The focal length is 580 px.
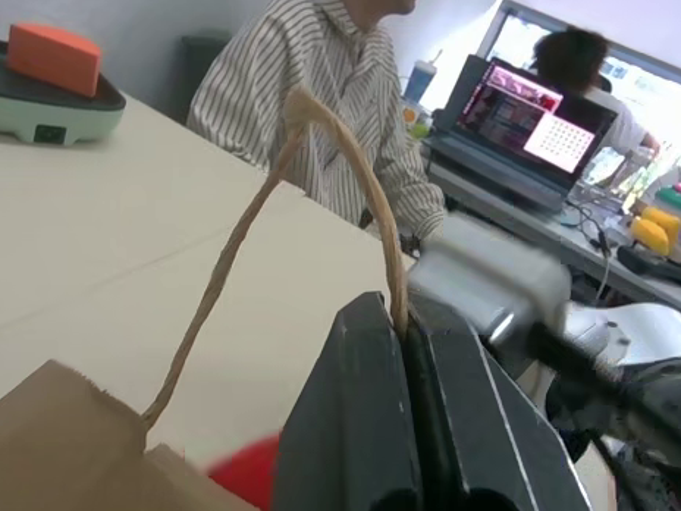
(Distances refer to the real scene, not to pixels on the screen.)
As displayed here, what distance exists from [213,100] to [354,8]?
290 mm

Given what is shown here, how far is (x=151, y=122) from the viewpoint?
71.4 centimetres

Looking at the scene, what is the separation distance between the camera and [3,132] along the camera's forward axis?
1.790 ft

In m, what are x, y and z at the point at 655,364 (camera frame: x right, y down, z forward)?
(0.148, 0.052, 0.272)

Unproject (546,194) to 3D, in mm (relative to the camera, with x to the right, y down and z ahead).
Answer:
(420, -124, 1192)

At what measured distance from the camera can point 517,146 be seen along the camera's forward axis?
1332 millimetres

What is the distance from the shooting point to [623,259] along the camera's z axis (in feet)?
3.636

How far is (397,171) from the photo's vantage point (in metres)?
1.104

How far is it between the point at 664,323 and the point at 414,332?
263mm

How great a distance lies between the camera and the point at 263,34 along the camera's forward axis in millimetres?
865

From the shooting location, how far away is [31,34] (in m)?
0.605

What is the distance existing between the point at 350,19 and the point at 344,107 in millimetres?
140

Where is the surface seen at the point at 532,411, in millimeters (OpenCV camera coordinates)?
(22, 18, 67)

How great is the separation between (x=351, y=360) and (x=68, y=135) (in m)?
0.607

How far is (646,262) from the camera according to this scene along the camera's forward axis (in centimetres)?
109.1

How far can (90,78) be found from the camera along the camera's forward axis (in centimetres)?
63.2
